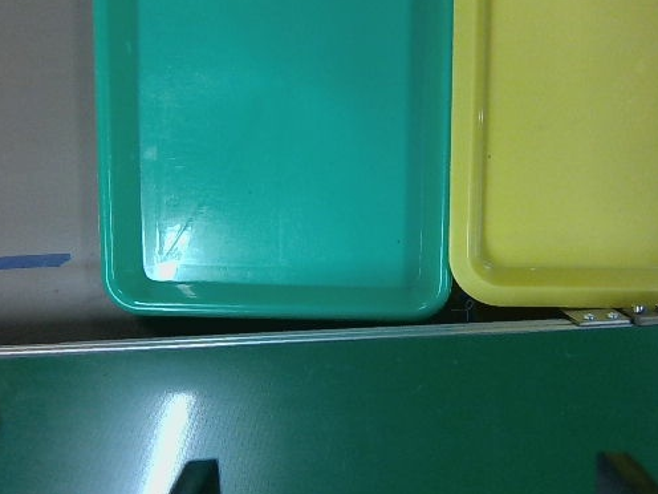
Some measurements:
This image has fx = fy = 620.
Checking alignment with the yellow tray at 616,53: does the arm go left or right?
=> right
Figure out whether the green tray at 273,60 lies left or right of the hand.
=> left
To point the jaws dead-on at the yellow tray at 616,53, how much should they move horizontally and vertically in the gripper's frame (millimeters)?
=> right: 168 and up: 162
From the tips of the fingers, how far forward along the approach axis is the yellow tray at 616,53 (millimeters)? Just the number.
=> 292
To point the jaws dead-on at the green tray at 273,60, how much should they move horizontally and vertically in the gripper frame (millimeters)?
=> left: 74 and up: 160
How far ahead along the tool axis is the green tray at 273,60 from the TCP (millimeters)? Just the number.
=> 305
